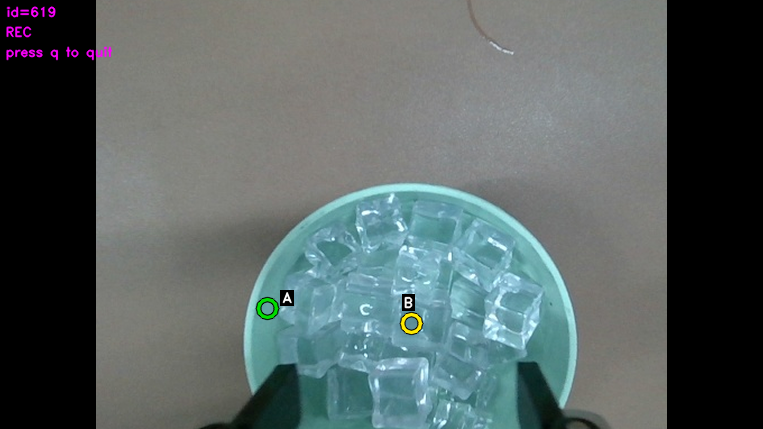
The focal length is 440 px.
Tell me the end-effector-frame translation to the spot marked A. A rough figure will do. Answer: Left 2 inches; up 1 inch; forward 1 inch.
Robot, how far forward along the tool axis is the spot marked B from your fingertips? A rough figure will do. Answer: Around 1 inch.
